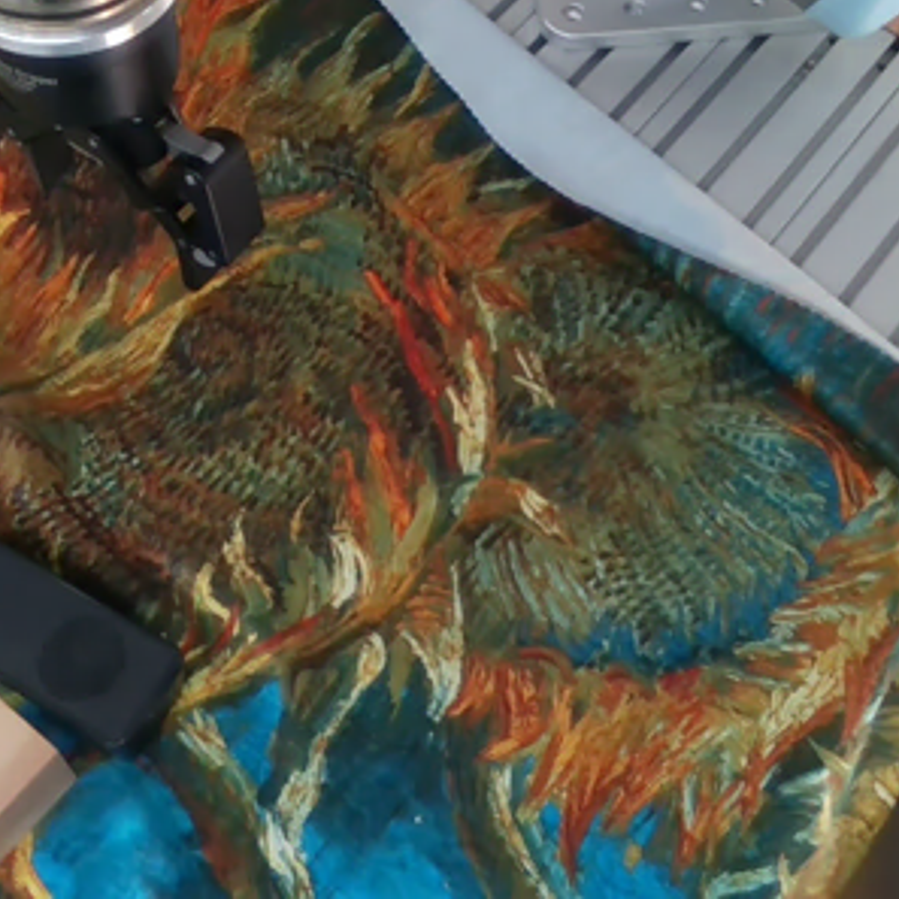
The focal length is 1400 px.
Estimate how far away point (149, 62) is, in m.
0.521
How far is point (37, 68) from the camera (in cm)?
50.4
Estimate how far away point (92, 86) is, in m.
0.512
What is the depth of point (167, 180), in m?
0.579
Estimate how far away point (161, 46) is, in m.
0.524
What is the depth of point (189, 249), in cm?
59.1
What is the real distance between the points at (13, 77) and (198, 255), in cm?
12.0
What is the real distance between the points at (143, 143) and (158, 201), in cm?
3.2
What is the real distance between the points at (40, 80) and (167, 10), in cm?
5.4
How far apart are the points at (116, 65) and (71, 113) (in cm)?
2.8
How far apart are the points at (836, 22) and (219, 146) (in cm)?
51.3
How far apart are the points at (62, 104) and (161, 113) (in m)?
0.042
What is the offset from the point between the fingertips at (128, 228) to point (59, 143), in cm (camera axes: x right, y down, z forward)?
-3.1, -3.8, -0.5
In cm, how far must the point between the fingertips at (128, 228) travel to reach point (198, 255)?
6.0
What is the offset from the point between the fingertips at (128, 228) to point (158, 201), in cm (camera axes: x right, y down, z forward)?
2.6, -0.5, -7.2
